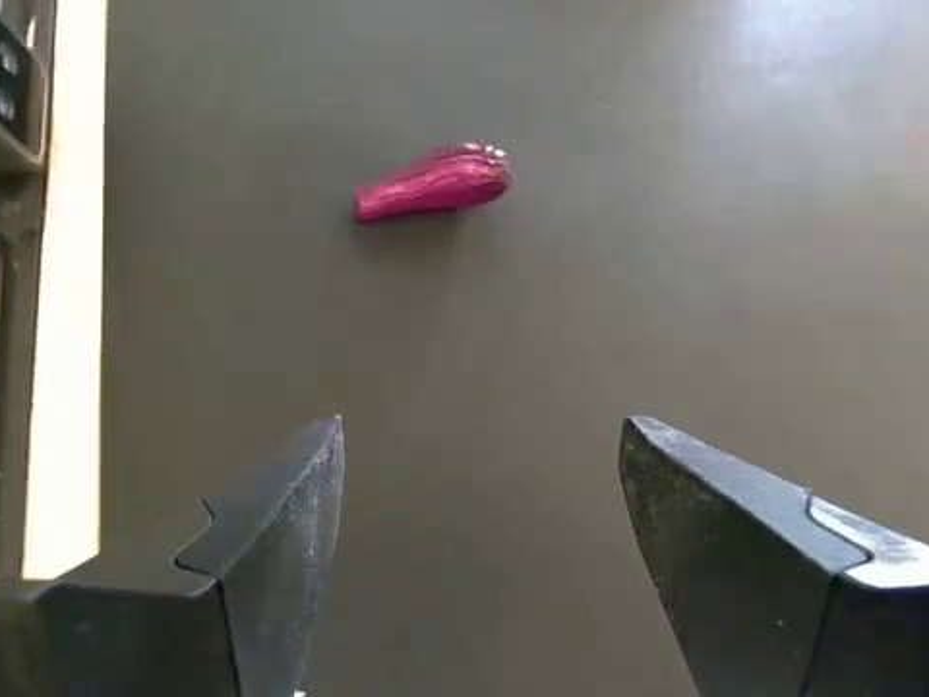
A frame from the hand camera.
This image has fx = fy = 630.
Measured along the approach axis, the fingertips are short of the thin white strip seen at (64, 426) by 4.0 in.
The left/right gap between the gripper fingers and the thin white strip seen at (64, 426) measures 5.7 in left.
